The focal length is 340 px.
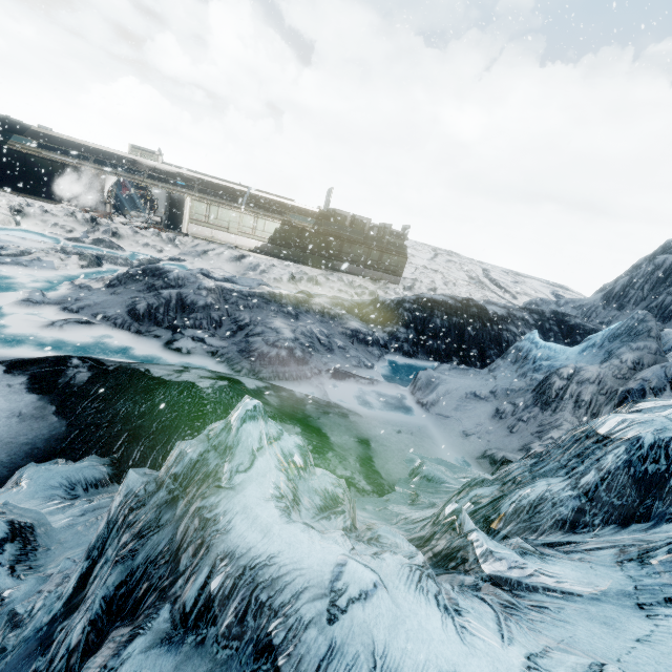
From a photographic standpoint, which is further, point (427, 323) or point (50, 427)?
point (427, 323)

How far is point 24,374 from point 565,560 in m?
8.69

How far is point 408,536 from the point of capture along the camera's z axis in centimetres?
298

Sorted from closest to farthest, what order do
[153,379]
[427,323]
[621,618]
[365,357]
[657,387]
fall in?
[621,618] → [153,379] → [657,387] → [365,357] → [427,323]

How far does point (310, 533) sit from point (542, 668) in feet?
3.31

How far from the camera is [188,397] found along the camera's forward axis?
621cm

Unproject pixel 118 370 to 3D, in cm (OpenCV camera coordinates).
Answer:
(-439, 69, 677)

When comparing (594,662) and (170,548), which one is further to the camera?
(170,548)

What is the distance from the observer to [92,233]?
20891 millimetres

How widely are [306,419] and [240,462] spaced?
231 inches

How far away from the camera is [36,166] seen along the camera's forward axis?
2325 centimetres

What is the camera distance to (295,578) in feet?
4.66

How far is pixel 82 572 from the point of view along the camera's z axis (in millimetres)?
2109

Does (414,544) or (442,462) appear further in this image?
(442,462)

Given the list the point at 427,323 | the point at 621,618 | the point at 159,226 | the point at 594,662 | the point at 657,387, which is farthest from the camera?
the point at 159,226

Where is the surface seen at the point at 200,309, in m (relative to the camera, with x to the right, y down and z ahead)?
(-4.68, -0.92, 11.56)

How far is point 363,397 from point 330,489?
8304mm

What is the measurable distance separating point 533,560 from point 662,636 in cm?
69

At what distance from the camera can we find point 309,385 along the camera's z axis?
406 inches

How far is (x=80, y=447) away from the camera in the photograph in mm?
5258

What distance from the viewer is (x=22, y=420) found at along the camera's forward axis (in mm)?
5438

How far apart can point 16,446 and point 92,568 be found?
175 inches

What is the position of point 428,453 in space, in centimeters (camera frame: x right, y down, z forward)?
(237, 298, 856)
